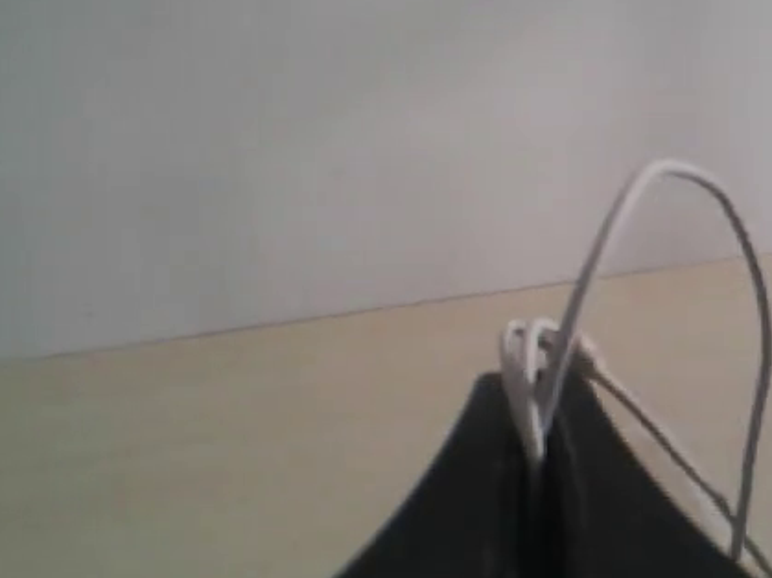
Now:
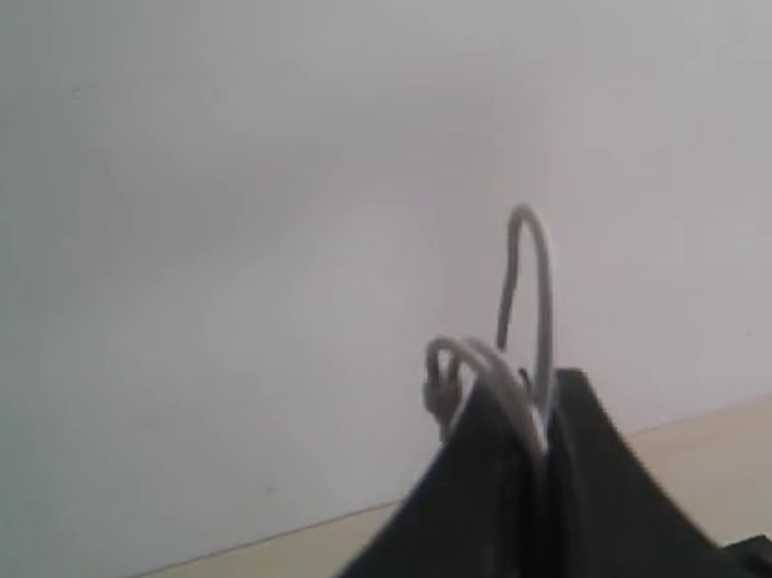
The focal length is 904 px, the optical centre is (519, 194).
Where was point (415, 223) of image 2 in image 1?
[628, 1]
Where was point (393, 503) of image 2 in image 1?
[575, 288]
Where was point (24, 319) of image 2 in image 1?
[239, 63]
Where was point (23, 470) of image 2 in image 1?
[237, 209]
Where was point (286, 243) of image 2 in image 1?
[492, 11]
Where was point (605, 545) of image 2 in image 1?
on the gripper
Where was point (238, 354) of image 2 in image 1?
[437, 122]
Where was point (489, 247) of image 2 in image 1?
[705, 36]
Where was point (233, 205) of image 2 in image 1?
out of view
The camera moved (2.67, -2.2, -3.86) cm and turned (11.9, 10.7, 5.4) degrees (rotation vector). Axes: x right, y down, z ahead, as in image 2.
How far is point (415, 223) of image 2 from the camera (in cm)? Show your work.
Same point in image 1: (628, 1)
Lens distortion: small
With the camera's turn undone = (628, 1) rotated by (-11.9, -10.7, -5.4) degrees = (448, 191)
Shift in x = 448 - 415 = 33 px
Pixels from centre = 448 - 519 = -71 px
Depth = (focal length · move right - pixels from centre · move ahead) / shift = (904 · 2.67 - (-71) · (-3.86)) / 33 = (2413.68 - 274.06) / 33 = 2139.62 / 33 = 64.8 cm
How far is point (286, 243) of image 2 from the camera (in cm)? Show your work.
Same point in image 1: (492, 11)
Lens distortion: small
With the camera's turn undone = (492, 11) rotated by (-11.9, -10.7, -5.4) degrees = (313, 211)
Shift in y = 211 - 243 = -32 px
Pixels from centre = 211 - 194 = 17 px
Depth = (focal length · move down - pixels from centre · move ahead) / shift = (904 · (-2.2) - 17 · (-3.86)) / (-32) = (-1988.8 - (-65.62)) / (-32) = -1923.18 / (-32) = 60.1 cm
